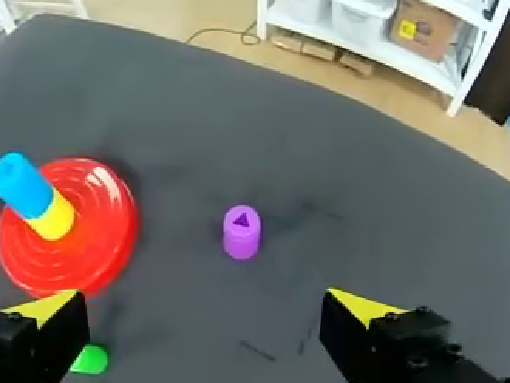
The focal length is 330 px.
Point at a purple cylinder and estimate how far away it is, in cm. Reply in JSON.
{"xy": [243, 232], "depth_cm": 27.5}
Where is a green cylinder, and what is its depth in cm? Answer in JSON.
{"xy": [88, 360], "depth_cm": 23.8}
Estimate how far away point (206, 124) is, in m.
0.410
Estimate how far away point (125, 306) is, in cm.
29.6
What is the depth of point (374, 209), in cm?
33.3
